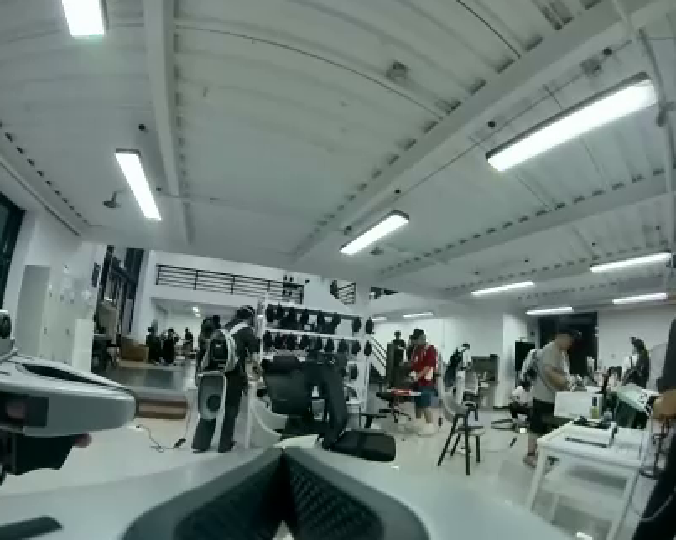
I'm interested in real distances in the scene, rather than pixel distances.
| Distance (the spot at (326, 413), the spot at (457, 129)) | 2.6 m |
| the spot at (363, 356) camera range | 4.3 m |
| 3D distance between the spot at (205, 210) and the spot at (363, 356) | 3.5 m |
| depth reading for the spot at (274, 347) | 3.6 m |
| sensor-to-spot at (495, 153) distance | 1.6 m |
| distance to the spot at (205, 210) minus distance to the spot at (326, 413) | 0.9 m |
| depth reading for the spot at (227, 98) | 1.6 m |
| point-to-point distance the spot at (495, 153)–the spot at (274, 347) | 3.4 m |
